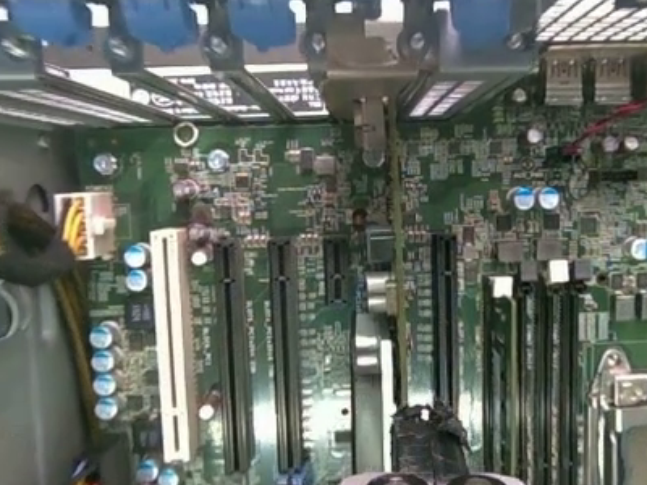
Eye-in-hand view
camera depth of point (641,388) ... 239 mm
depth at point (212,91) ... 184 mm
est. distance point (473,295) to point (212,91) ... 124 mm
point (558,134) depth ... 235 mm
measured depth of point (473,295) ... 242 mm
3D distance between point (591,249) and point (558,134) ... 46 mm
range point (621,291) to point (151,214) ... 184 mm
